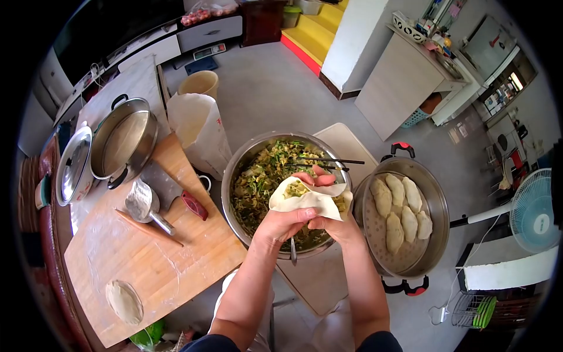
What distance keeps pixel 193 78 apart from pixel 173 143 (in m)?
0.707

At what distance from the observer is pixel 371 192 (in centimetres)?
49.6

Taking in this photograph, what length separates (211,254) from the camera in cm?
41.6

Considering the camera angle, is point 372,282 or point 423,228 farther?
point 423,228

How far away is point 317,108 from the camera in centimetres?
123.8

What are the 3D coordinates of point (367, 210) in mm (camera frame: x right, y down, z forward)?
(218, 75, 481)

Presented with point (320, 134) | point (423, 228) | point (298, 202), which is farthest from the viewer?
point (320, 134)

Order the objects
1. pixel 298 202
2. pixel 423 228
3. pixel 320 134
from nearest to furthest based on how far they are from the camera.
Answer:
pixel 298 202
pixel 423 228
pixel 320 134

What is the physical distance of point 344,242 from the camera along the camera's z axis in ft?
1.087

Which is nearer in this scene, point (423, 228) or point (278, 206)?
point (278, 206)

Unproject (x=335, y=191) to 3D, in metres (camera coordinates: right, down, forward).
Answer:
(0.074, 0.013, 0.296)

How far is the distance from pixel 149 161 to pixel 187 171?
6.85 inches

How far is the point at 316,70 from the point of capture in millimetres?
1316

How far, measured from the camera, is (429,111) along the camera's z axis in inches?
41.19

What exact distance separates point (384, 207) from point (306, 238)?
0.239 metres

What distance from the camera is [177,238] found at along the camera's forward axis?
407mm

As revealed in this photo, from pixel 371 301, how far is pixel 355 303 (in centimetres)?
3.9

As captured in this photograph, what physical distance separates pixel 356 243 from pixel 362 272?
0.068 metres

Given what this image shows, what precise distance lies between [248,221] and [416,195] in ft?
1.659

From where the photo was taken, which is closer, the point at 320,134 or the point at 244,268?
the point at 244,268

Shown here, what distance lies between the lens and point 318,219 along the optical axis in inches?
11.89

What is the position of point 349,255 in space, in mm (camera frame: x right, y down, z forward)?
(116, 143, 330)

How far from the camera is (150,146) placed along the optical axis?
0.469m
